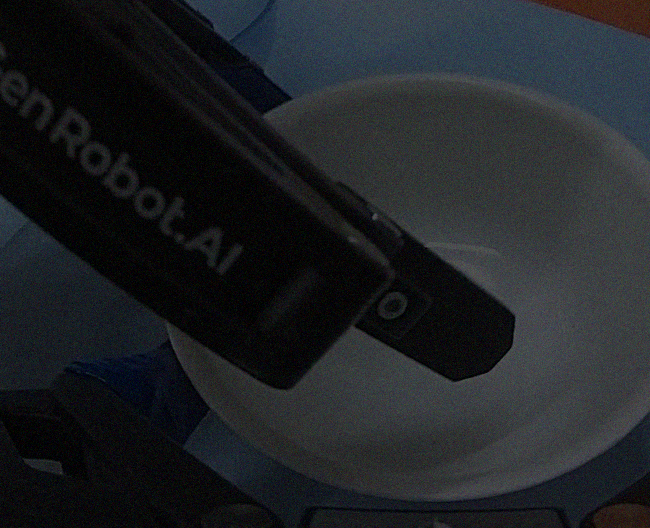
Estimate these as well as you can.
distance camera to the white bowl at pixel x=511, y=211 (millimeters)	166
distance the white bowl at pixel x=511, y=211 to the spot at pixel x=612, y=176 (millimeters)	30
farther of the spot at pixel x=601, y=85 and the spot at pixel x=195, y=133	spot at pixel x=601, y=85
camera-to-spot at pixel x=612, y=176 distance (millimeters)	143
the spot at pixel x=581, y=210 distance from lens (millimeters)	151
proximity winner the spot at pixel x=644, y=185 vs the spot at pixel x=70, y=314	spot at pixel x=644, y=185
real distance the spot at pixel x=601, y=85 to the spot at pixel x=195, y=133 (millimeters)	220
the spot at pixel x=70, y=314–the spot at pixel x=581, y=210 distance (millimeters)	161
